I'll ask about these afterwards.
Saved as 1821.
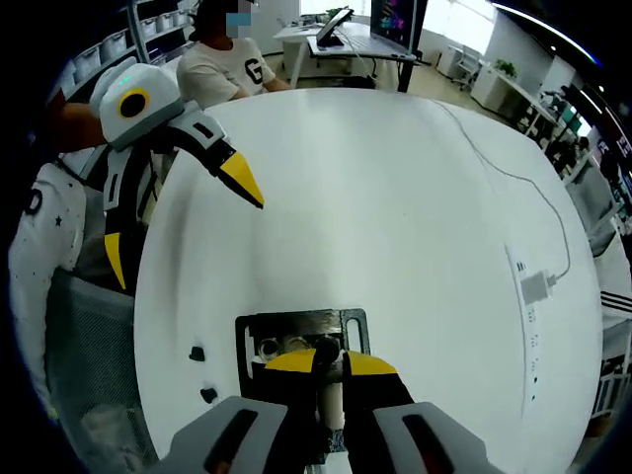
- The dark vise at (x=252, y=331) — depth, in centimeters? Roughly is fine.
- 16 centimeters.
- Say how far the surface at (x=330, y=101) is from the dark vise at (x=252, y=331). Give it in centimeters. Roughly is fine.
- 45 centimeters.
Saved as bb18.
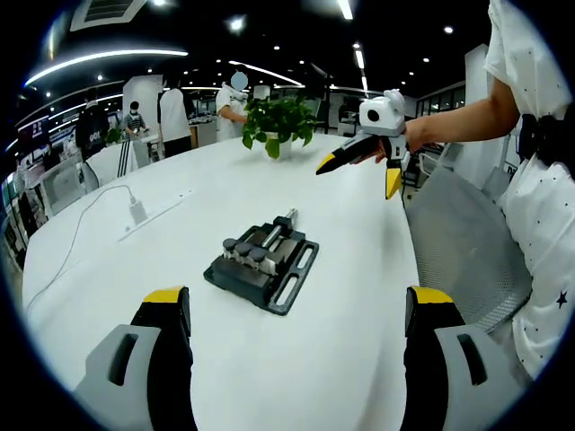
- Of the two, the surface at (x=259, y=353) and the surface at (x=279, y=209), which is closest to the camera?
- The surface at (x=259, y=353).
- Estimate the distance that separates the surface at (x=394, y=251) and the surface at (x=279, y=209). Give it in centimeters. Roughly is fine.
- 27 centimeters.
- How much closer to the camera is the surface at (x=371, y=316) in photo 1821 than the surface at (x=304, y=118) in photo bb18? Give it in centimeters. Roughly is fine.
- 53 centimeters.
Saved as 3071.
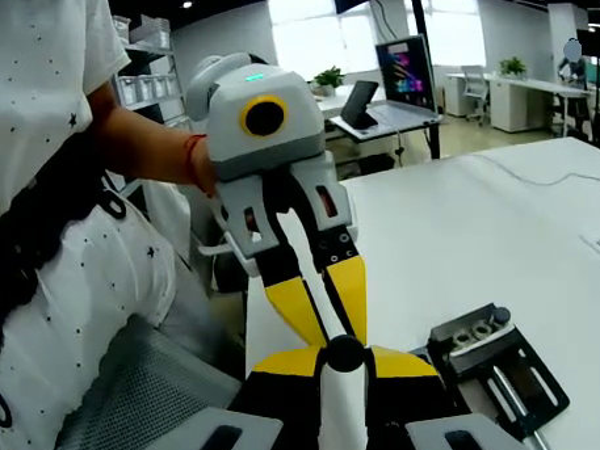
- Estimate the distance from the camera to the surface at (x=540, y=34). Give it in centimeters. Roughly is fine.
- 283 centimeters.
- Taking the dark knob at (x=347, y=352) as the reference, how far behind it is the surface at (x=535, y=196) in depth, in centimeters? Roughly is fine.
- 32 centimeters.
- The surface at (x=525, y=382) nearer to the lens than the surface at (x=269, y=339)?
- Yes.
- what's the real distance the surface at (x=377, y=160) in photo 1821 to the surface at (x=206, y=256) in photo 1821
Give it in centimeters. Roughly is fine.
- 28 centimeters.
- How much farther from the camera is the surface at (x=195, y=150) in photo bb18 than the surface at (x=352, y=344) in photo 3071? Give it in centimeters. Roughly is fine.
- 96 centimeters.
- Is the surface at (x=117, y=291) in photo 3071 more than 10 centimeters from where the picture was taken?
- Yes.
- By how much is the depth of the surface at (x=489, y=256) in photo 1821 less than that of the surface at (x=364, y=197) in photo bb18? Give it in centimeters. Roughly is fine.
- 29 centimeters.
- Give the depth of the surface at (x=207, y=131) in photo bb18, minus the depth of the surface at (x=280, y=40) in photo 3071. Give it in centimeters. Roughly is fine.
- 90 centimeters.
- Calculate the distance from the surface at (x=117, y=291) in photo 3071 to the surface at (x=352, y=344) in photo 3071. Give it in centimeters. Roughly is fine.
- 19 centimeters.
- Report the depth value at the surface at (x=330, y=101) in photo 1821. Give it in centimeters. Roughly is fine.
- 37 centimeters.
